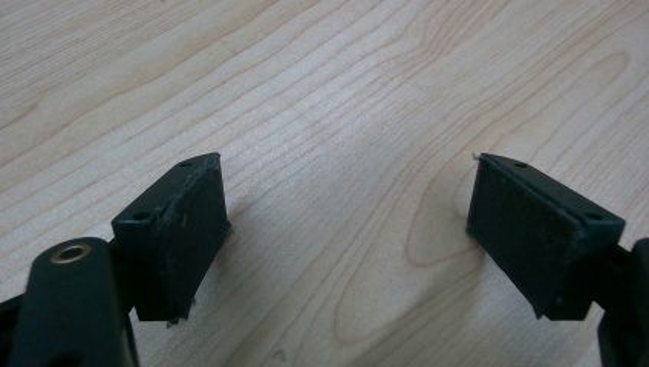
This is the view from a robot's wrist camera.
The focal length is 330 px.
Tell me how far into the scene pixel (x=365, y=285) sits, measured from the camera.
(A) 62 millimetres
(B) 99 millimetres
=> B
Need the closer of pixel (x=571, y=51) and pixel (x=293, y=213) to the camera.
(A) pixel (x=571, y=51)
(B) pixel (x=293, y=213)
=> B
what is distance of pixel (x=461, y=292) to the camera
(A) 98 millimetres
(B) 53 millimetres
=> A
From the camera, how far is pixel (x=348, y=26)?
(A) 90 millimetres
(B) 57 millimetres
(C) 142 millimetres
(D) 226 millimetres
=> C
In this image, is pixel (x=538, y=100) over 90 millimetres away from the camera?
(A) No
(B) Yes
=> B
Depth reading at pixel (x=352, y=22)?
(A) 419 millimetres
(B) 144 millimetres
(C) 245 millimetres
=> B
